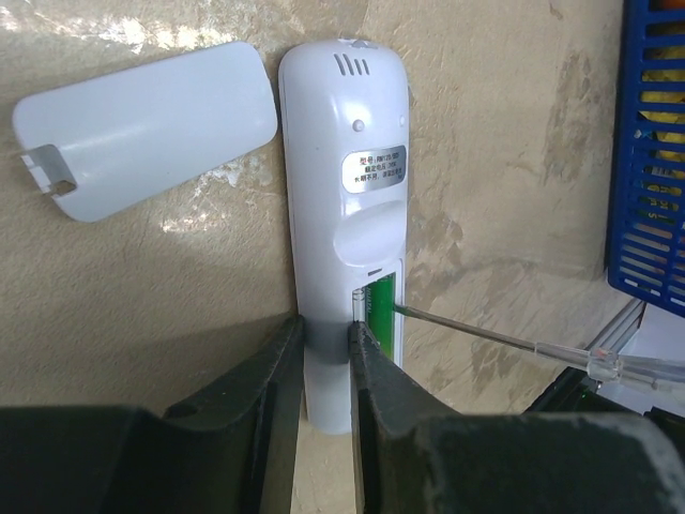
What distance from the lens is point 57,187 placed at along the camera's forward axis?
88 mm

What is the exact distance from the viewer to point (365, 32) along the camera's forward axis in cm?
13.6

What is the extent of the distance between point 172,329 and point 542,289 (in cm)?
28.3

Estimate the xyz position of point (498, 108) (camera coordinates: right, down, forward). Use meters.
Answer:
(0.073, -0.074, 0.204)

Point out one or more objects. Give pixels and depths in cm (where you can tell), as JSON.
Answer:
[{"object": "remote control", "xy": [345, 182], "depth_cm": 12.2}, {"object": "thin grey stick", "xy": [482, 333]}, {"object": "green battery", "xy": [384, 305], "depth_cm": 15.3}]

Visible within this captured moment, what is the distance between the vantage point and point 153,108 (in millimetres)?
92

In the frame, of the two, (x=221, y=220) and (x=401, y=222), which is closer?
(x=221, y=220)

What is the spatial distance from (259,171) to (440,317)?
0.402ft

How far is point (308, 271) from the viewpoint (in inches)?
5.35

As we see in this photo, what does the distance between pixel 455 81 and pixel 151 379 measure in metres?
0.16

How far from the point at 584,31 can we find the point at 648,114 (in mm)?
102

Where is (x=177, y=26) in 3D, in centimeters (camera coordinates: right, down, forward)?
(-4.1, -5.5, 9.8)

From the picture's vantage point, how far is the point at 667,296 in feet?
1.28

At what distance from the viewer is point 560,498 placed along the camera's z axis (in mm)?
29

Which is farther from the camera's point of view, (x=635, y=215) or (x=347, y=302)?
(x=635, y=215)

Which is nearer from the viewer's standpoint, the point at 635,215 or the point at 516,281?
the point at 516,281

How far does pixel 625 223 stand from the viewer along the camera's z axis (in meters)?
0.38

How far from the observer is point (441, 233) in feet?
0.66
